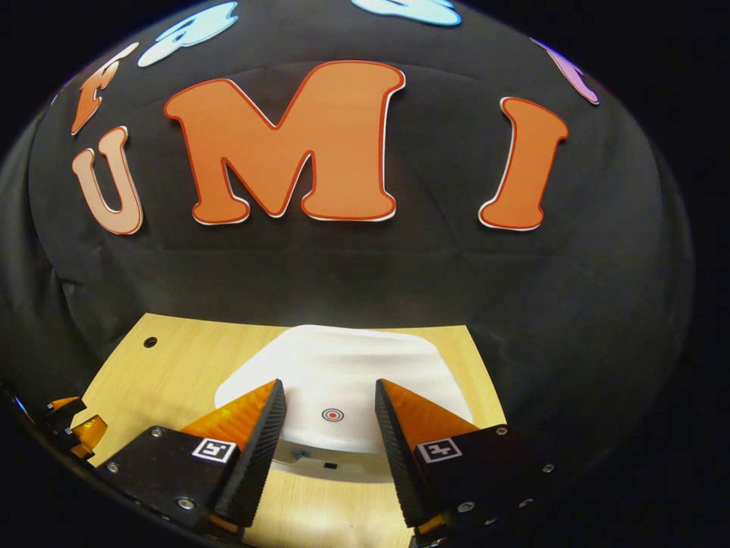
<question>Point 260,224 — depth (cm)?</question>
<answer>36.8 cm.</answer>
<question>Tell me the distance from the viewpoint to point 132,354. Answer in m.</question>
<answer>0.411 m.</answer>
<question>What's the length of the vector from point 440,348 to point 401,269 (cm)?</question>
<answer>30.6 cm.</answer>
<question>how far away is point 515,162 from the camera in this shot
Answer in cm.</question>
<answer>30.3 cm.</answer>
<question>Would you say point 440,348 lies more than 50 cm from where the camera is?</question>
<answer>Yes.</answer>
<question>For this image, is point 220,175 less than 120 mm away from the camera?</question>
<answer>No.</answer>
